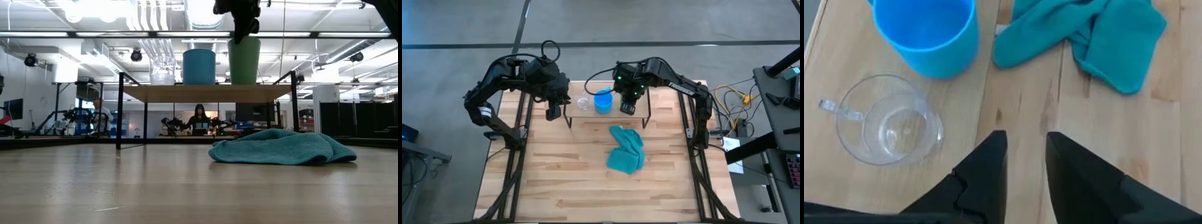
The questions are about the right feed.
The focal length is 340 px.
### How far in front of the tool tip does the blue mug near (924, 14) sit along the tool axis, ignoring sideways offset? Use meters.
0.254

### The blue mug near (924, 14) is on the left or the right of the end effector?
left

